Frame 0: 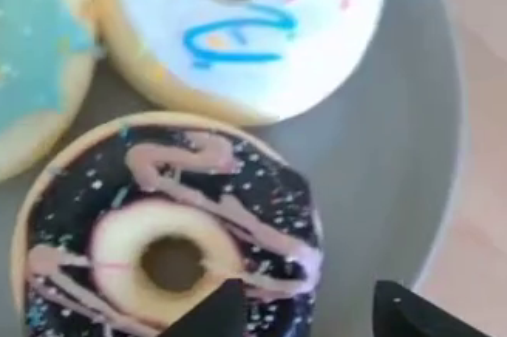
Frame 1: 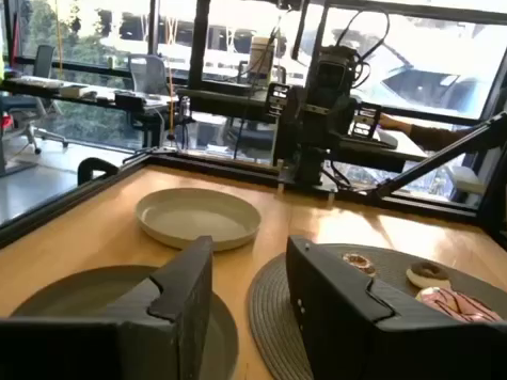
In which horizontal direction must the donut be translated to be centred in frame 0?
Right.
